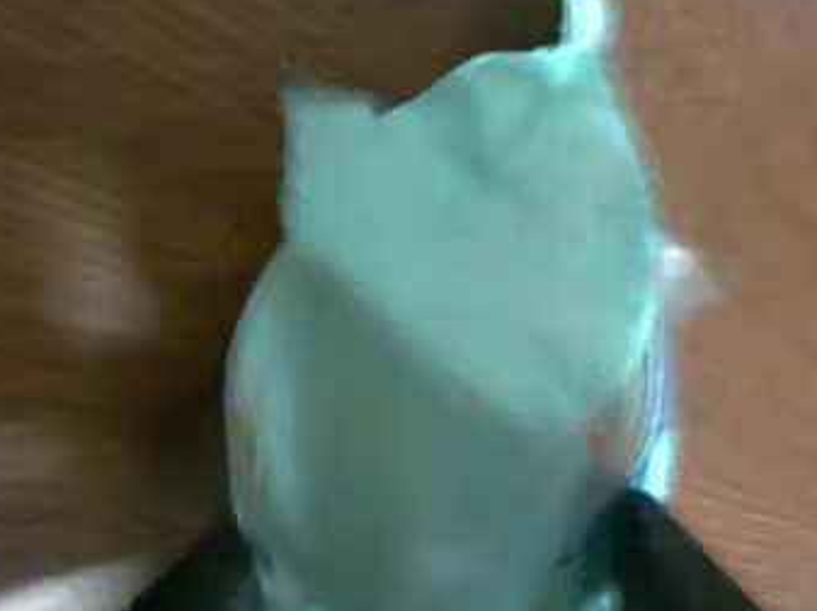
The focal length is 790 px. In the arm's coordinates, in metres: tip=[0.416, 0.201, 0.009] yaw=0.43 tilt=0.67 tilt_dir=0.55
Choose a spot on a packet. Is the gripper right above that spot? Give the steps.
Packet: pixel (456, 350)
Spot straight below the gripper: (422, 538)
Gap right in the picture ≈ 0.000 m
Gap up in the picture ≈ 0.029 m
Picture right, in the arm's axes = (cos(yaw), sin(yaw)) = (cos(0.43), sin(0.43)) = (0.909, 0.417)
Picture up, in the arm's axes = (-sin(yaw), cos(yaw)) = (-0.417, 0.909)
Move = gap right × picture right + gap up × picture up = 0.000 × (0.909, 0.417) + 0.029 × (-0.417, 0.909) = (-0.012, 0.026) m
Goal = tip + move = (0.416, 0.201) + (-0.012, 0.026) = (0.404, 0.227) m
Length of the move = √((-0.012)² + 0.026²) = 0.029 m
Lined up (within 0.02 m)? 0.029 ≥ 0.02, so no
